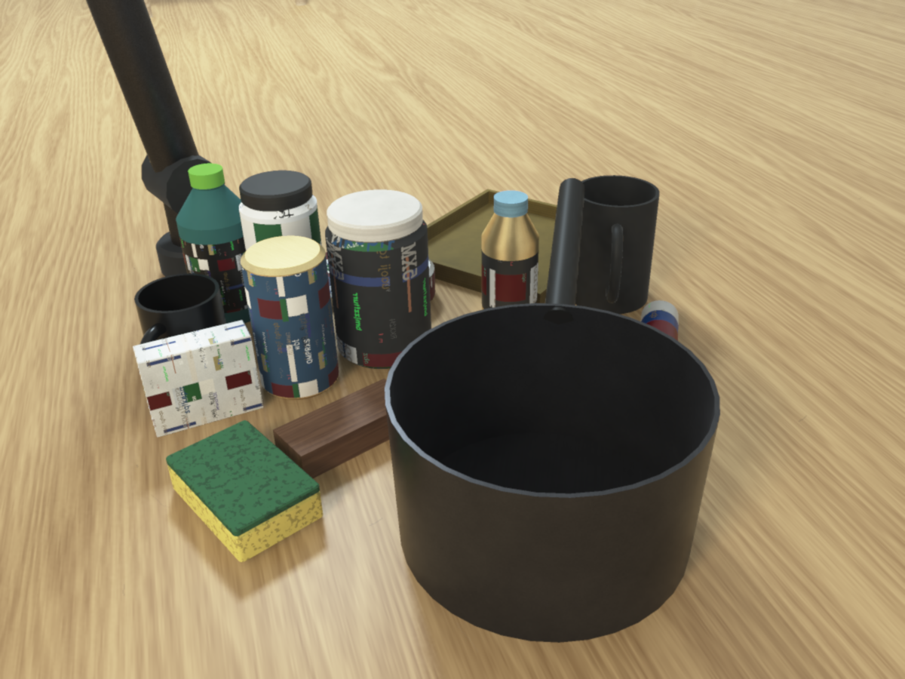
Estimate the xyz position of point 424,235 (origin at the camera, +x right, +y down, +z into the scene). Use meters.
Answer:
(-0.023, -0.086, 0.698)

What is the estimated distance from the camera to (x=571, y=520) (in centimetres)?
43.8

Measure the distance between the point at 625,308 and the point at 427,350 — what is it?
0.986ft

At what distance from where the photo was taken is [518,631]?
0.491 metres

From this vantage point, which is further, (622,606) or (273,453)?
(273,453)

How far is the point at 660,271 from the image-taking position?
88.1 centimetres

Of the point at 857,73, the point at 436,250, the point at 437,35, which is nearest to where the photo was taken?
the point at 436,250

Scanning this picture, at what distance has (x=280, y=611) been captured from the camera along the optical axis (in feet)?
1.692

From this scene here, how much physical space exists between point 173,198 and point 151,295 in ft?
0.476

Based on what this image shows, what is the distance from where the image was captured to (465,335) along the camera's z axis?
0.592 meters

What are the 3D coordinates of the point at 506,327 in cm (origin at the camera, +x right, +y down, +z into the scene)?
(3.8, -0.8, 60.2)

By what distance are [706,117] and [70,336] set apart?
0.976m

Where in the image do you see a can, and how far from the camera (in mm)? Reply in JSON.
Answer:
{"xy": [291, 316], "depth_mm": 656}

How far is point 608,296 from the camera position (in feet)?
2.512

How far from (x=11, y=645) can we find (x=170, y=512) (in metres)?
0.126

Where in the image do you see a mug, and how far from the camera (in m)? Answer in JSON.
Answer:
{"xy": [617, 243], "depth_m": 0.740}

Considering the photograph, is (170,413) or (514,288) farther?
(514,288)

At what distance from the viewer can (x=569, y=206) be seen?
68.6cm

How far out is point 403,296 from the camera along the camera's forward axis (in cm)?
70.1
